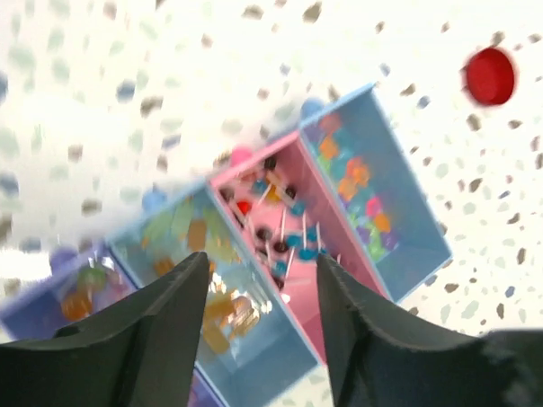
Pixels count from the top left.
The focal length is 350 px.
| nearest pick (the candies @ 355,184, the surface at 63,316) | surface at 63,316 |
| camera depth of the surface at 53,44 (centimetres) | 27.5 |
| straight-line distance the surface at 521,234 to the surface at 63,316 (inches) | 19.2 |
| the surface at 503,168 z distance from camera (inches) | 15.8 |
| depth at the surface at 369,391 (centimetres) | 6.2 |
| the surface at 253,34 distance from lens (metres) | 0.317 |
